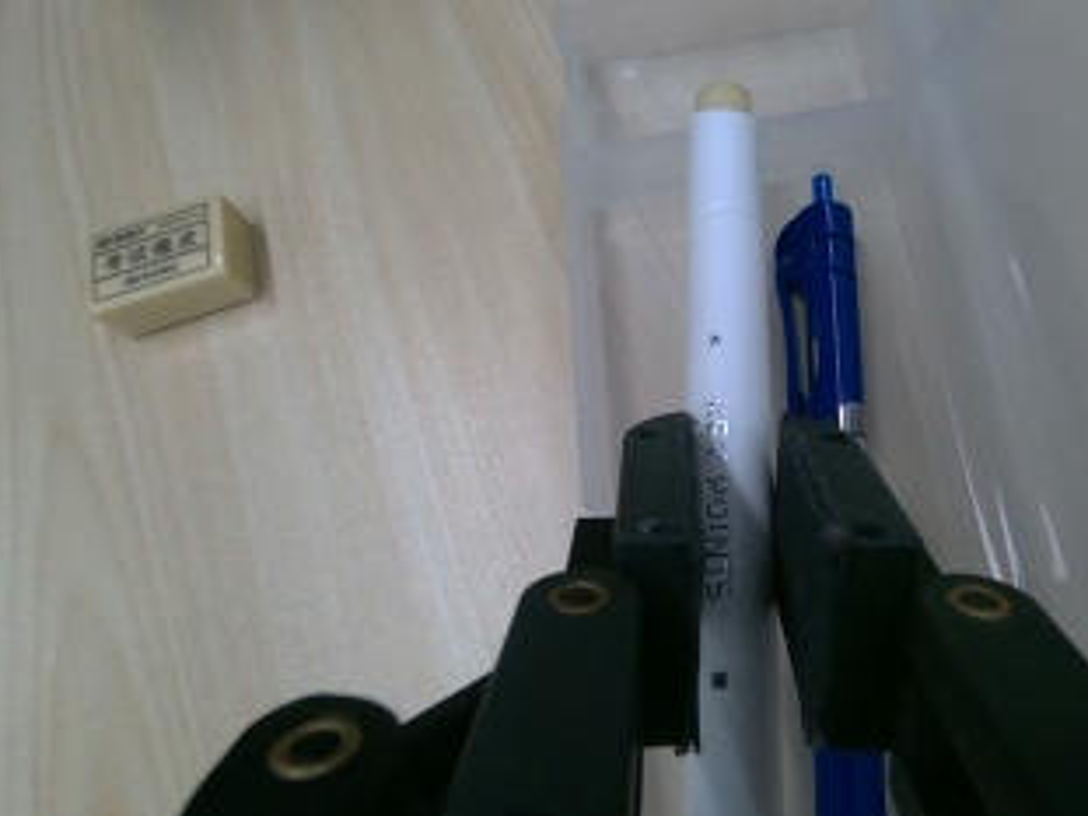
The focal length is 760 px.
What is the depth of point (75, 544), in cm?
16.0
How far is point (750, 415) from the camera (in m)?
0.090
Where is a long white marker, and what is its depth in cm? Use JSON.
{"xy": [732, 779], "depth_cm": 7.7}
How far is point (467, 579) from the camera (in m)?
0.148
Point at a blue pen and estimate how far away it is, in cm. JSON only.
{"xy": [813, 243], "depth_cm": 15.0}
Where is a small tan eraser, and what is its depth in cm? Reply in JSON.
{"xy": [169, 264], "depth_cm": 16.5}
